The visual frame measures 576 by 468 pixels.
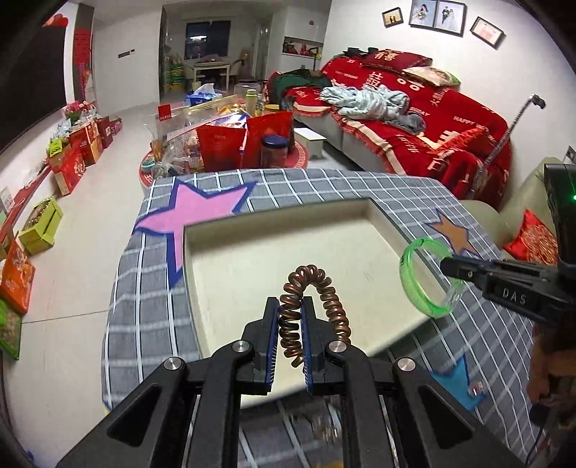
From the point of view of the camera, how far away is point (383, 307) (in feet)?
0.799

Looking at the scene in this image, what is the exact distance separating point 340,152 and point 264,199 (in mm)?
1590

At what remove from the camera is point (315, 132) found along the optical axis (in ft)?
5.889

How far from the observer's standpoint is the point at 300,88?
79.43 inches

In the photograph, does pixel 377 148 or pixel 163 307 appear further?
pixel 377 148

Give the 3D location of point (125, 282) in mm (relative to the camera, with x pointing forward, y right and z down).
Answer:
(217, -204, 45)

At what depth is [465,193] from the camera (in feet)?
2.460

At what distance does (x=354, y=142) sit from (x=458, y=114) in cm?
87.1

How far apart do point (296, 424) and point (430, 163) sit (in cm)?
113.8

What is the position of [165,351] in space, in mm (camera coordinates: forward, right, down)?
(178, -125, 104)

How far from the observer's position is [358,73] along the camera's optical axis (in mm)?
1785

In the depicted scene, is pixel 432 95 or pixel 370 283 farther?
pixel 432 95

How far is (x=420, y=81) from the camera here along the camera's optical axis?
122.6cm

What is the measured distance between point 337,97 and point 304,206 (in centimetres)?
158.7

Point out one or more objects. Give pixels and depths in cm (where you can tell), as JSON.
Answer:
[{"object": "red sofa", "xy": [432, 119], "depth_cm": 122.9}, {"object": "brown spiral coil band", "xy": [317, 284]}, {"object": "green bangle", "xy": [409, 277]}, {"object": "pink star", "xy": [191, 212], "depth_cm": 31.8}, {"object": "cream tray", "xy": [202, 288], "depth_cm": 23.3}]

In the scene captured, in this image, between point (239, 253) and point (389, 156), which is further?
point (389, 156)

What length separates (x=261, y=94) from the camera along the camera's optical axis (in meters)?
0.918

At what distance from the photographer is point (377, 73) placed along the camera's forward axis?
1.578 metres
